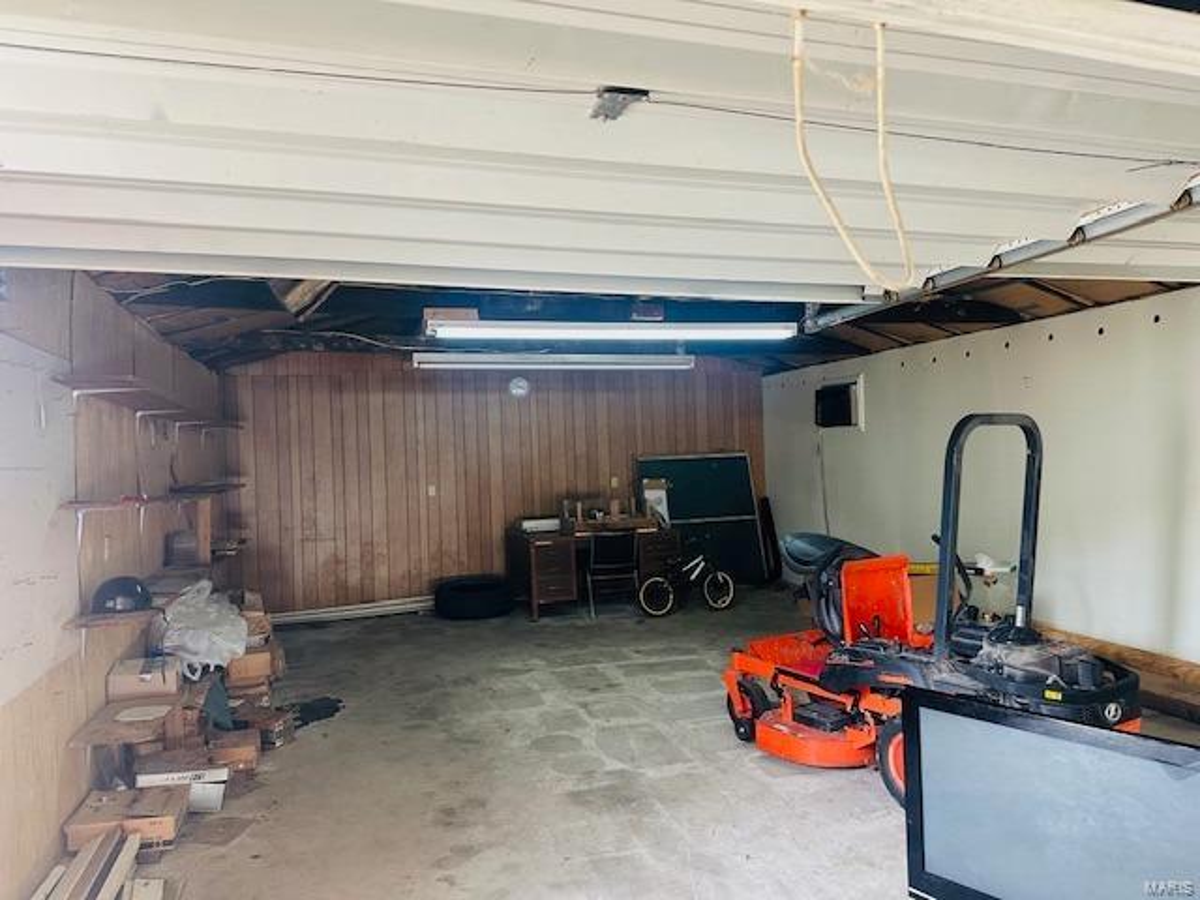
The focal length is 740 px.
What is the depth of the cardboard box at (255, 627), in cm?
456.6
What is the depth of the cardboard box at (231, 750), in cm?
345.5
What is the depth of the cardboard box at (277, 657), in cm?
486.1
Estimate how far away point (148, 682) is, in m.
3.314
